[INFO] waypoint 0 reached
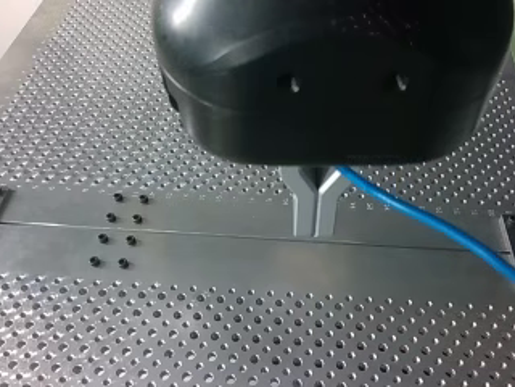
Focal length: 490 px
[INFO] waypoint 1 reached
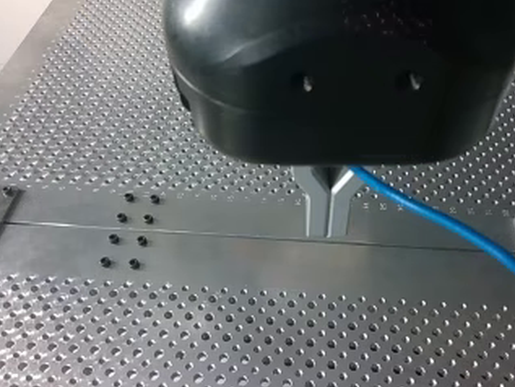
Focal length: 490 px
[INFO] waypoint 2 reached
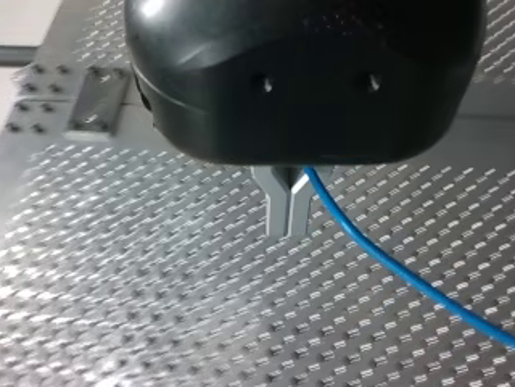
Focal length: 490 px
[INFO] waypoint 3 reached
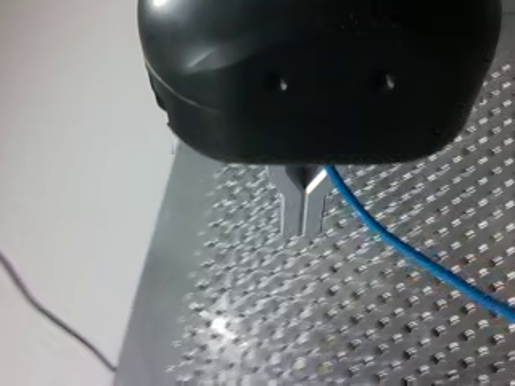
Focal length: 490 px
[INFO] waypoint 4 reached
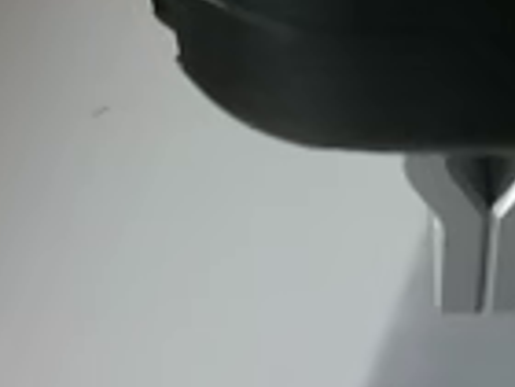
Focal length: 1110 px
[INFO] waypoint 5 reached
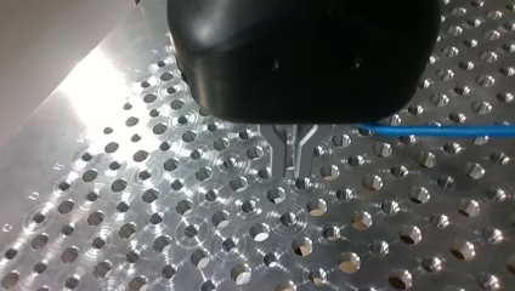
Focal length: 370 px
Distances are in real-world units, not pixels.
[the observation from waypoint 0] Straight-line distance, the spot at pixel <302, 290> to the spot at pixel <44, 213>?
31.0 centimetres
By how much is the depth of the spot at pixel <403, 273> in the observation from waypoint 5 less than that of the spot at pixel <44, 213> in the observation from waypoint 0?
42.4 centimetres
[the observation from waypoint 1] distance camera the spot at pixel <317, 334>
46.6 centimetres
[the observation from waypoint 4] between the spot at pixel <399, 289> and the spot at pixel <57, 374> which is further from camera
The spot at pixel <57, 374>
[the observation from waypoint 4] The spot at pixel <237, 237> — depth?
26.3 centimetres
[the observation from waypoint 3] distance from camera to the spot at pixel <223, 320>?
40.3 centimetres
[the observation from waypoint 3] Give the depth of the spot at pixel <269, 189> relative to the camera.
44.8 centimetres
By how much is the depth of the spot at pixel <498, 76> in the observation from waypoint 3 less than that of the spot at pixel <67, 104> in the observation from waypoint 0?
25.5 centimetres
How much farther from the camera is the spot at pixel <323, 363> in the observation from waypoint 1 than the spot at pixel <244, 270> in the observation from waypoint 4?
19.1 centimetres
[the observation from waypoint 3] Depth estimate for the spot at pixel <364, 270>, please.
39.6 centimetres
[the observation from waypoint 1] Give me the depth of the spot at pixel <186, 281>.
51.0 centimetres
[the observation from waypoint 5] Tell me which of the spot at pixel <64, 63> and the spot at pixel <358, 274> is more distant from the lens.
The spot at pixel <64, 63>
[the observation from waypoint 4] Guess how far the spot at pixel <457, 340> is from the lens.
21.6 centimetres
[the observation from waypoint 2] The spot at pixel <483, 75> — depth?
53.8 centimetres
